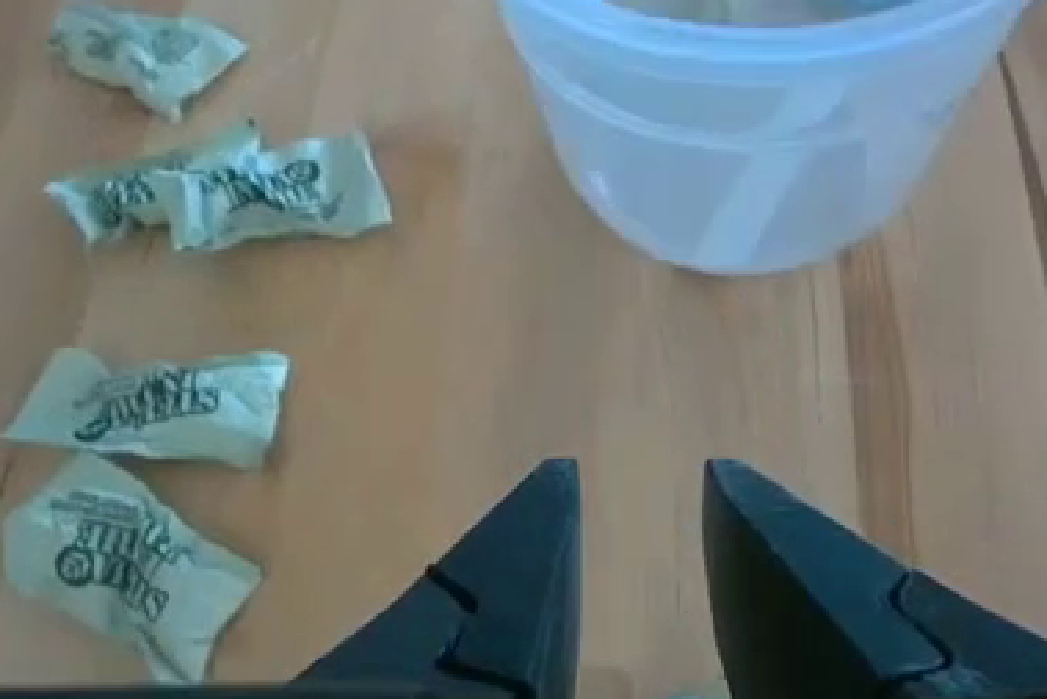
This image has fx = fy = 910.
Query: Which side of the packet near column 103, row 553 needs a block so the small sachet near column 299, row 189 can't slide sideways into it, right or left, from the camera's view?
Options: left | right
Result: right
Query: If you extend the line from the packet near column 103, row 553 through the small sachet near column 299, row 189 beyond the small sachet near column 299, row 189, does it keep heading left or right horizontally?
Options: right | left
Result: right
